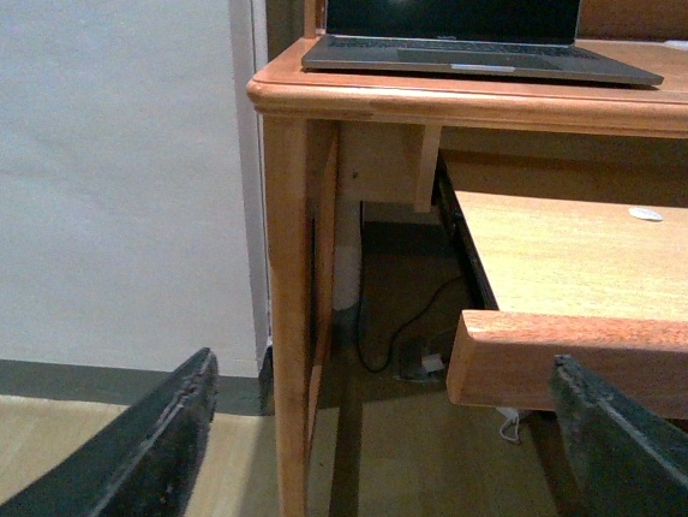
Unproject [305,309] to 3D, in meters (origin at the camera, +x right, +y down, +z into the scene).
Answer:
(-0.040, 0.053, 0.495)

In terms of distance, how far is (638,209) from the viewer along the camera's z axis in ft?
1.255

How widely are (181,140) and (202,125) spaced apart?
1.51 inches

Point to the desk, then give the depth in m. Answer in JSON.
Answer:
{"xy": [604, 262], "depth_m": 0.308}

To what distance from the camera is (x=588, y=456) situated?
86mm

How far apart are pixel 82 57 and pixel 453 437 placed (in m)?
0.895

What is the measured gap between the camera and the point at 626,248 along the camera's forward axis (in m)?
0.327

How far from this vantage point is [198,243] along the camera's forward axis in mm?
775

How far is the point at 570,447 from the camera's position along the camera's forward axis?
9.2 centimetres

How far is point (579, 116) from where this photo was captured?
0.357 metres

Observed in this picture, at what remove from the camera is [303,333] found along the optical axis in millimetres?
507

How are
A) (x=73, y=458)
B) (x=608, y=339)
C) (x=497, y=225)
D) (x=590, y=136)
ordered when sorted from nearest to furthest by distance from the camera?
1. (x=73, y=458)
2. (x=608, y=339)
3. (x=497, y=225)
4. (x=590, y=136)

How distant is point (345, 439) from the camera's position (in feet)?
3.028

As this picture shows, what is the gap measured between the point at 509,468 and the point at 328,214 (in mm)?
584

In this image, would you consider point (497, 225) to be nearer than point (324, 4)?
Yes

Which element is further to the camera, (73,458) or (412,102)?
(412,102)

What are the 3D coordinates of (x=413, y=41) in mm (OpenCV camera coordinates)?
(76, -235, 524)

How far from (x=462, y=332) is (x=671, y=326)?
0.096 m
